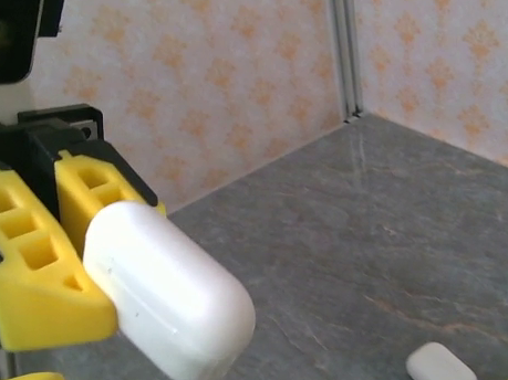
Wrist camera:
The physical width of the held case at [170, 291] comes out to 3.6 cm.
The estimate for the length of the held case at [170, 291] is 5.8 cm.
